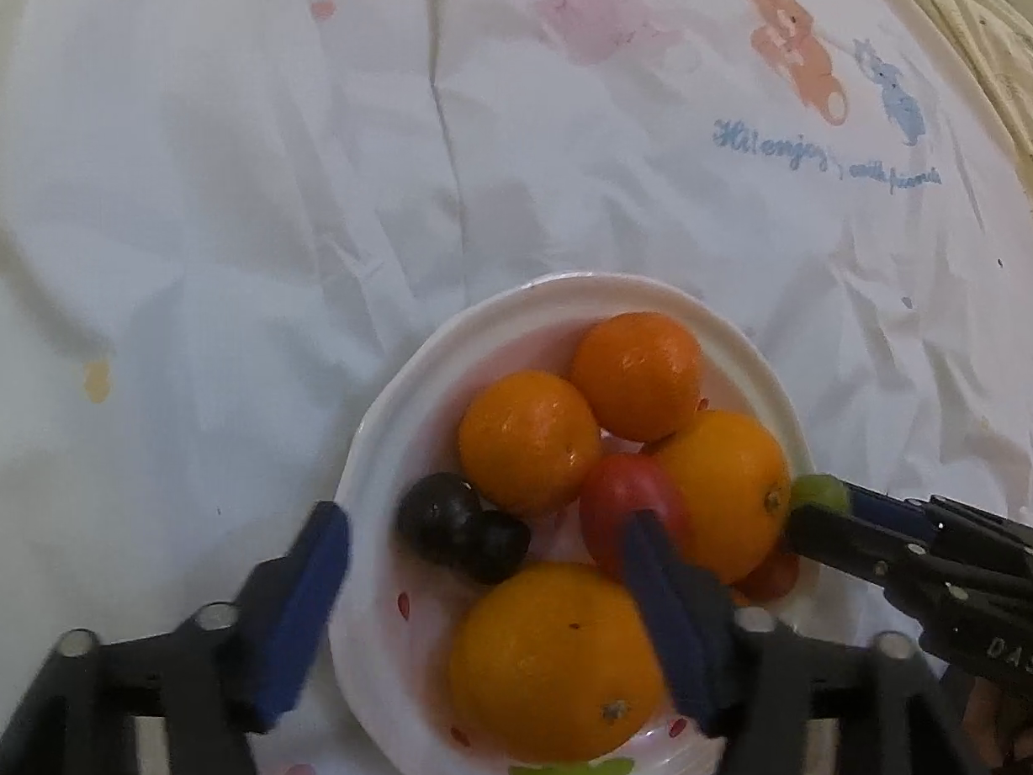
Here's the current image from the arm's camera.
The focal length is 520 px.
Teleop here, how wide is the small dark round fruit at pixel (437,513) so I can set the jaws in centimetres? approximately 2.1 centimeters
